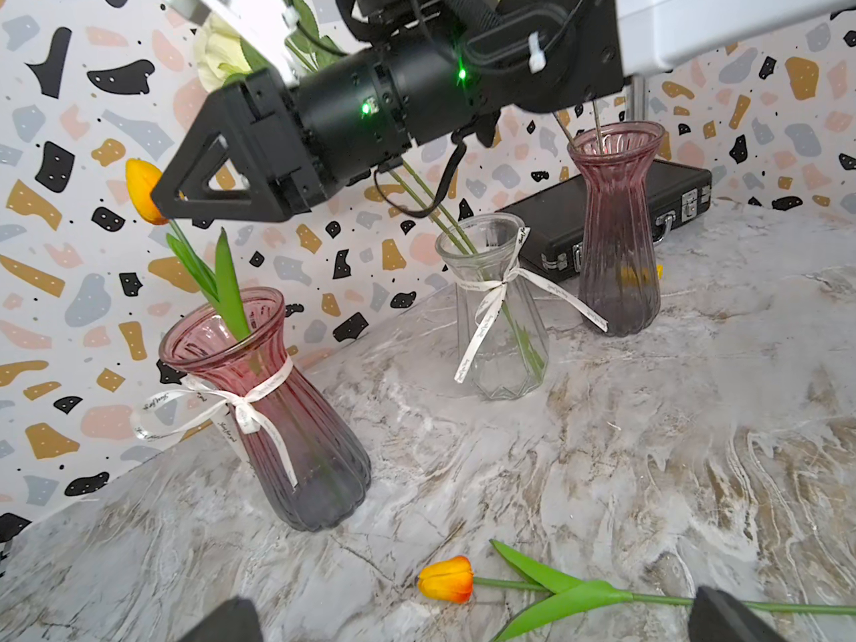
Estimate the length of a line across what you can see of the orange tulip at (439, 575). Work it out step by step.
True size: about 4.2 cm
Opposite edges: (420, 572), (473, 582)
Size in the image = sqrt((473 - 420)^2 + (582 - 572)^2) = 54 px
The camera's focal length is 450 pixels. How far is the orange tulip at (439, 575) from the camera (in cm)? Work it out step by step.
Depth = focal length * true size / size in the image = 450 * 4.2 / 54 = 35.0 cm
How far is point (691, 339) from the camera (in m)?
0.530
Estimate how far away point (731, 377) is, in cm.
47.5
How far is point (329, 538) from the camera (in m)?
0.442
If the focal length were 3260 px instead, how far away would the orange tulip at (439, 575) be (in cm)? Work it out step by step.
Depth = focal length * true size / size in the image = 3260 * 4.2 / 54 = 253.6 cm
